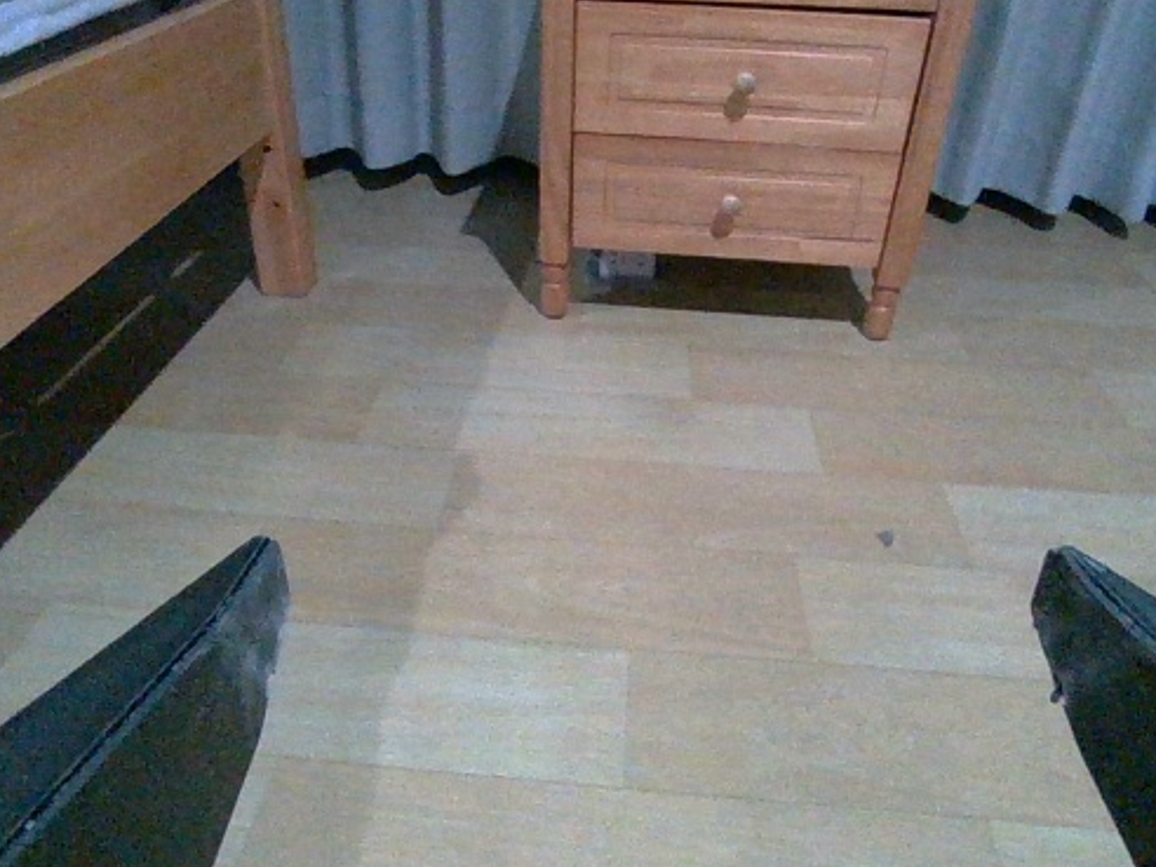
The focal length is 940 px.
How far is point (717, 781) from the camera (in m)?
0.648
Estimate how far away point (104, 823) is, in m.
0.069
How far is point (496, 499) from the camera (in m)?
0.911
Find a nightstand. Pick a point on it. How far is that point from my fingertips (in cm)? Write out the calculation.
Where the fingertips would meet: at (654, 580), depth ≈ 10.2 cm
Nightstand: at (753, 41), depth ≈ 99.5 cm
Forward = object depth − fingertip depth = 99.5 − 10.2 = 89.3 cm
Right of the fingertips ≈ 18.3 cm
Down from the fingertips ≈ -38.4 cm
Straight-line distance = √(forward² + right² + down²) = √(89.3² + 18.3² + (-38.4)²) = 98.9 cm
